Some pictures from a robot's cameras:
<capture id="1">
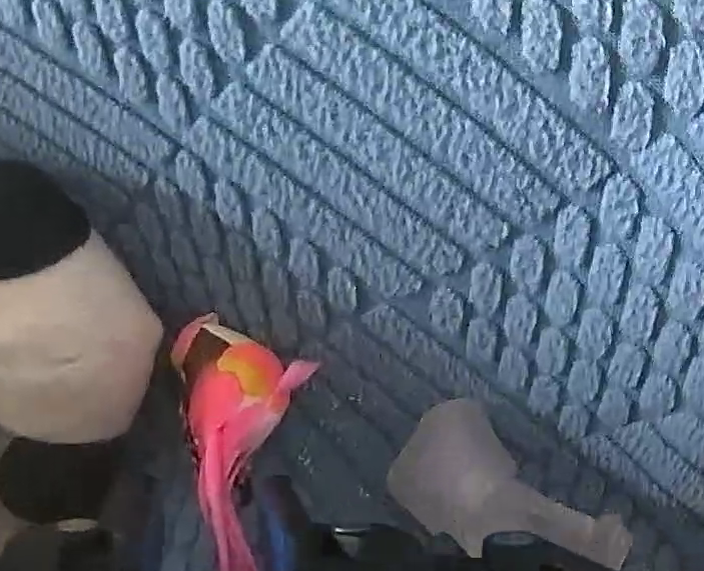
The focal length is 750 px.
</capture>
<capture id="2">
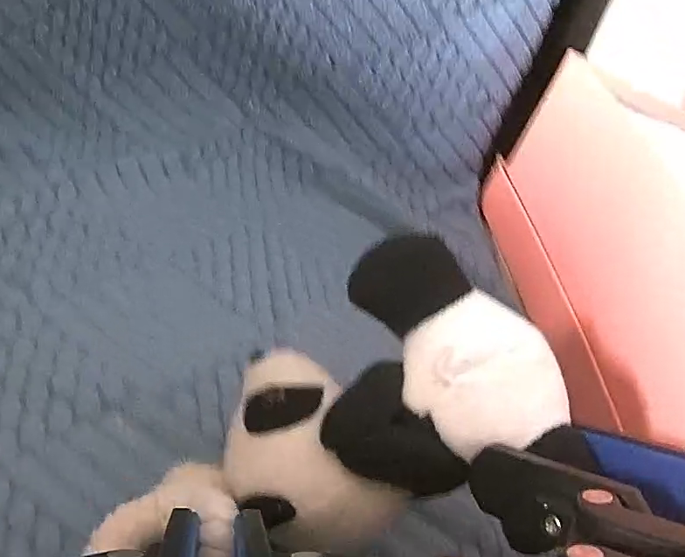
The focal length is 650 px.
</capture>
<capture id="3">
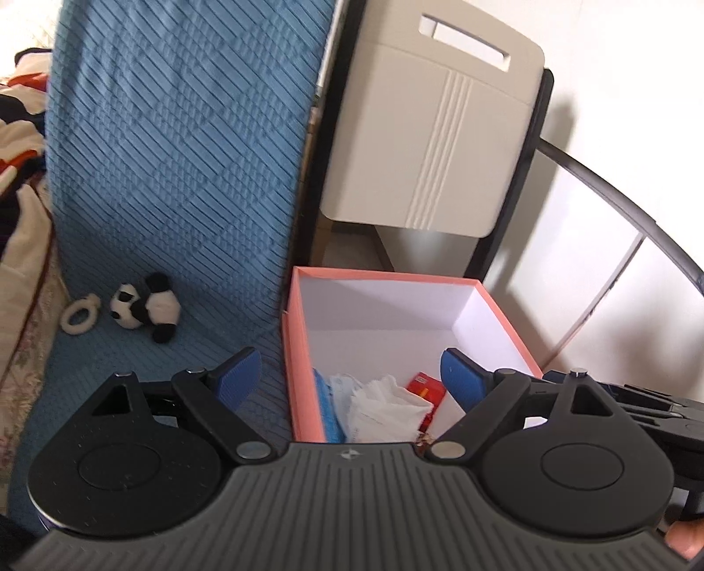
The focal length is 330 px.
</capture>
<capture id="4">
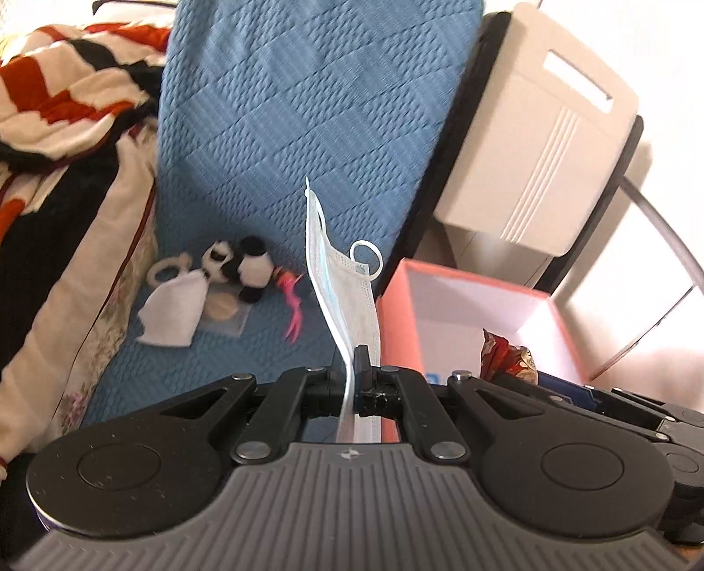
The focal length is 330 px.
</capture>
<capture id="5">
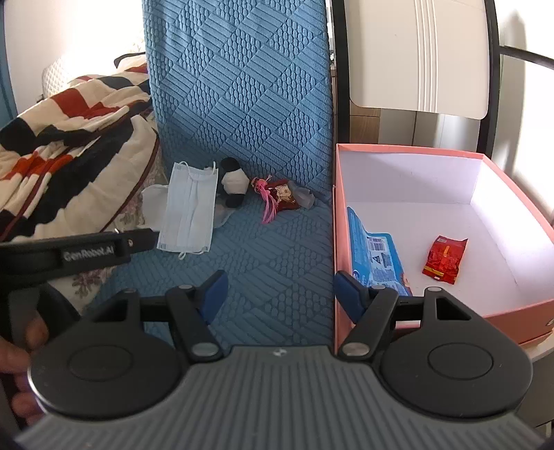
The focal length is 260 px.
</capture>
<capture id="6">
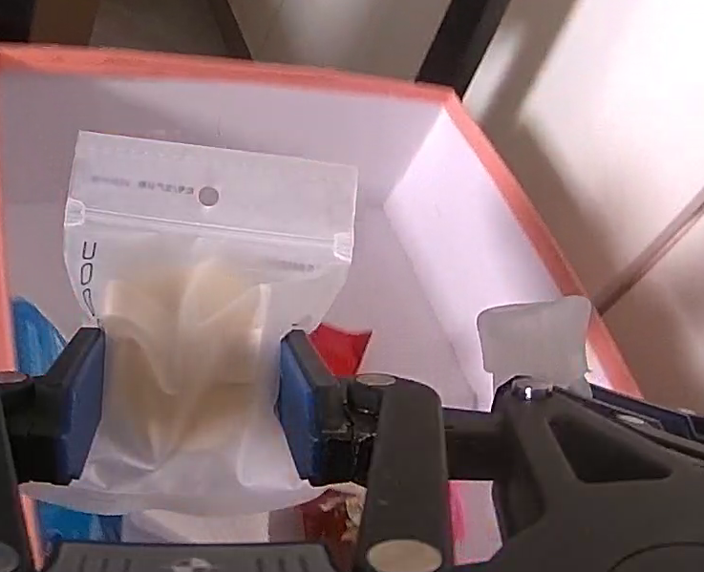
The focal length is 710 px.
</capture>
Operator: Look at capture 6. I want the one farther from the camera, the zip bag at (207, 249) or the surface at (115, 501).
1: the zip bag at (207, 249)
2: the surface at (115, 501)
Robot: 1
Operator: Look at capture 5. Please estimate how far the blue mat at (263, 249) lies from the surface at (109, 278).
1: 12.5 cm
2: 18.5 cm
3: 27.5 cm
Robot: 3
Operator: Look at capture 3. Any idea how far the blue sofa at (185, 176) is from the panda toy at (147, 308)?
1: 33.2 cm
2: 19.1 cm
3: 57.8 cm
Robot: 2
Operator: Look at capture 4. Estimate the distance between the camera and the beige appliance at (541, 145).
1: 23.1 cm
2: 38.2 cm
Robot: 2
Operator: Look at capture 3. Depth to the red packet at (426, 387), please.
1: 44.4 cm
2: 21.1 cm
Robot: 1
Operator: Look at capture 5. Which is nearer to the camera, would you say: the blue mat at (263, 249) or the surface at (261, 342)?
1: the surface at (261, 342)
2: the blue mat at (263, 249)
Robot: 1
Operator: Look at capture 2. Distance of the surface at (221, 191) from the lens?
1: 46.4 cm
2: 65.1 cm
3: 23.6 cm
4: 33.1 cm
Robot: 4
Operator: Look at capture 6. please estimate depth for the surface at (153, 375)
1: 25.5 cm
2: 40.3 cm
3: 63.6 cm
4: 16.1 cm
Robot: 4
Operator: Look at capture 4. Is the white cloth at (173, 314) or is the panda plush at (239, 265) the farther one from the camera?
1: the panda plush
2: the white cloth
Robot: 1
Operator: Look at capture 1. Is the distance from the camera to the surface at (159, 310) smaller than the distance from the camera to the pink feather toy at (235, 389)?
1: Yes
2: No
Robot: 2
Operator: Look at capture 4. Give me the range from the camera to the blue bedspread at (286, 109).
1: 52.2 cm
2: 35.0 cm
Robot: 2
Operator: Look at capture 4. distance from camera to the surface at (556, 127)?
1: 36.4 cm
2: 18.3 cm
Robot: 1
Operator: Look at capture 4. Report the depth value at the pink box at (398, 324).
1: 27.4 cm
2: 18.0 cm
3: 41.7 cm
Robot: 3
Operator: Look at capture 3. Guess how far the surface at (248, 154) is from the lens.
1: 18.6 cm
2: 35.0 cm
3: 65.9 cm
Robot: 2
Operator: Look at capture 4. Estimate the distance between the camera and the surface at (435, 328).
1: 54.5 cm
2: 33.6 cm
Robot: 1
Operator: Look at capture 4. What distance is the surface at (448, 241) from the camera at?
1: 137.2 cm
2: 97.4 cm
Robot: 1
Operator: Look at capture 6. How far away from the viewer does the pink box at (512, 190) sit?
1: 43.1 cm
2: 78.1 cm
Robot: 1
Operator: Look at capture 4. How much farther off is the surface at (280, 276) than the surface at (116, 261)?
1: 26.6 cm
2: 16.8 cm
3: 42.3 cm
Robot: 2
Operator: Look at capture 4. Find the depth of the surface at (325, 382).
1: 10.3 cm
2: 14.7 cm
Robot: 1
